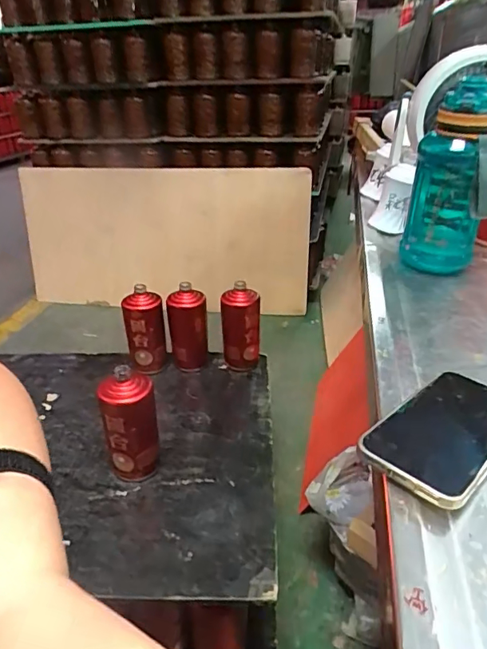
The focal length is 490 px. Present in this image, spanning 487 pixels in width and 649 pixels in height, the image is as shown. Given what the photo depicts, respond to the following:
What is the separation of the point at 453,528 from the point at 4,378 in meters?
0.312

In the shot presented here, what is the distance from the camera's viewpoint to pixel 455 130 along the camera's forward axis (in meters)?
0.592

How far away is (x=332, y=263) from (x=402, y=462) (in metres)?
1.845

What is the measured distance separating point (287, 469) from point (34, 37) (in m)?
1.597

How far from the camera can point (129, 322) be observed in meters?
0.999

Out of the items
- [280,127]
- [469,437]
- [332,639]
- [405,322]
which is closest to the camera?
[469,437]

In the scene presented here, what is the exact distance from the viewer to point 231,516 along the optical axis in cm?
72.8

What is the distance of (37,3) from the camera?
5.158 ft

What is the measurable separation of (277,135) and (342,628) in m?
1.346

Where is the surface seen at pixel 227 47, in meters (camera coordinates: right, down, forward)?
(-0.044, -0.742, 1.316)

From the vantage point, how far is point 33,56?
66.05 inches

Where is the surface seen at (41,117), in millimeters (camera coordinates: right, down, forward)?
(-694, -711, 1687)

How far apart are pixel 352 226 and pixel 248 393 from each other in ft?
5.892

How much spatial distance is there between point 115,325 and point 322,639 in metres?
1.274

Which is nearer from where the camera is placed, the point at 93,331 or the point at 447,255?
the point at 447,255

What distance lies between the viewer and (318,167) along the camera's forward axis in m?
1.751

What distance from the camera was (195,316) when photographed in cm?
104.1

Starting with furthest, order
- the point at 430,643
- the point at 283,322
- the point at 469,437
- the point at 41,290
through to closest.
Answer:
the point at 41,290 > the point at 283,322 > the point at 469,437 > the point at 430,643

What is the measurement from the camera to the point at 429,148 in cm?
61.7

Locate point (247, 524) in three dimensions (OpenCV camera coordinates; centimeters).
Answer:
(0.5, 29.7, 72.9)

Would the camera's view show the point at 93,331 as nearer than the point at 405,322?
No

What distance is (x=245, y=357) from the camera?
1043 millimetres
